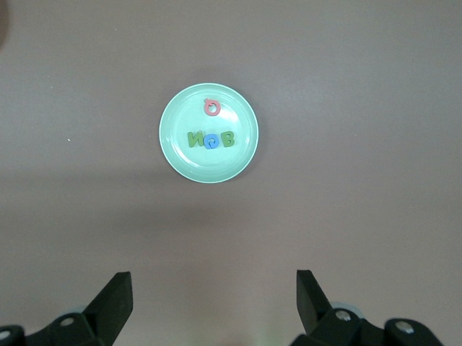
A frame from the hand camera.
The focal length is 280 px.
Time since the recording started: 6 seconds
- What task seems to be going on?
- Placing or picking up toy letters
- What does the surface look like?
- It is a plain, smooth, greyish-beige surface with a slight sheen.
- Would the mint green plate located at (209, 167) go between two walls 0.09 metres apart? (Y/N)
- N.
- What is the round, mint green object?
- It is a plate.
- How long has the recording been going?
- 6 seconds
